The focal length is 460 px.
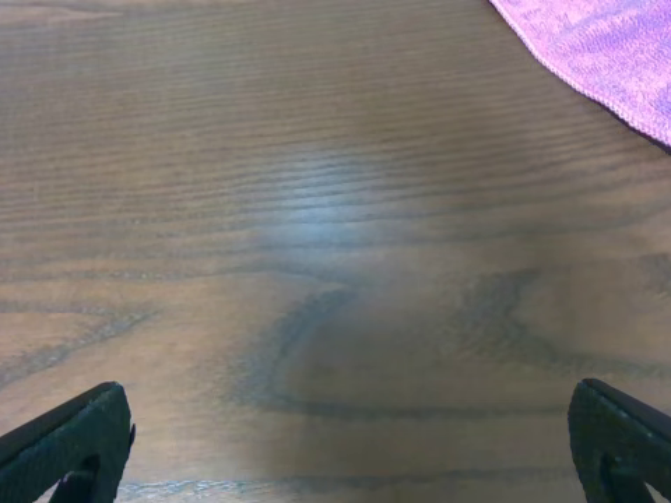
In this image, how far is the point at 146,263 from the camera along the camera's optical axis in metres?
0.192

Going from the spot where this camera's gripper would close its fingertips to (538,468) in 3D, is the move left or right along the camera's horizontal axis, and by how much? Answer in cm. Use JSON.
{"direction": "right", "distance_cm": 6.9}

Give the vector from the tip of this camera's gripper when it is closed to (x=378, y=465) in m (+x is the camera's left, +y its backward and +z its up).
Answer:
(-0.014, -0.063, -0.040)

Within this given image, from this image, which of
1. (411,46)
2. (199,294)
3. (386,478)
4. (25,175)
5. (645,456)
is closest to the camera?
(645,456)

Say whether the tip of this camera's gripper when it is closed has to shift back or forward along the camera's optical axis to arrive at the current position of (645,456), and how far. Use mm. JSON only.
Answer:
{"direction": "back", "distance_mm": 24}

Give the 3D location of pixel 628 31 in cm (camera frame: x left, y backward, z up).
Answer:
(-15.1, -22.9, 11.4)

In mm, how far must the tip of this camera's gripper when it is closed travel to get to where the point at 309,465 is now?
76

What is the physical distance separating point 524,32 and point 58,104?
245 mm

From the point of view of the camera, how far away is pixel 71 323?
0.182 meters

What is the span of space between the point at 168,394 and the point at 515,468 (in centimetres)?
12.7

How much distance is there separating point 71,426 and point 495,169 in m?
0.188

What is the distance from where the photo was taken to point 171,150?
0.216 meters

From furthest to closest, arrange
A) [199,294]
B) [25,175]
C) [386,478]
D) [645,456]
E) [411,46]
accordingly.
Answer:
[411,46] > [25,175] > [199,294] > [386,478] > [645,456]

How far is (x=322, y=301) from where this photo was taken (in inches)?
7.22

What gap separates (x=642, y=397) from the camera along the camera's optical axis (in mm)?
164

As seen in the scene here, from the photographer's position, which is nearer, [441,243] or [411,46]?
[441,243]

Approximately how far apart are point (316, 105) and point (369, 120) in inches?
1.10

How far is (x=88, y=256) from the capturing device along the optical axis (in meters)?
0.194

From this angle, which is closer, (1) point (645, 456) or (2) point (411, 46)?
(1) point (645, 456)

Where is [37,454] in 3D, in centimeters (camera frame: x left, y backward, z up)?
(4.5, -6.9, -3.1)

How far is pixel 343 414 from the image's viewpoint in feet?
0.542

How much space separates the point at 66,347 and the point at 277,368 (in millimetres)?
84

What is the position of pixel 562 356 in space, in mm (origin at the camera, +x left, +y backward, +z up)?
(-87, -171, -40)

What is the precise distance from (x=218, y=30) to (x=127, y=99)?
0.064 m

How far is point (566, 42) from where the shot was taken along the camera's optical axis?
0.759ft

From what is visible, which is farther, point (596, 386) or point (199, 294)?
point (199, 294)

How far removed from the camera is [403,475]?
156 mm
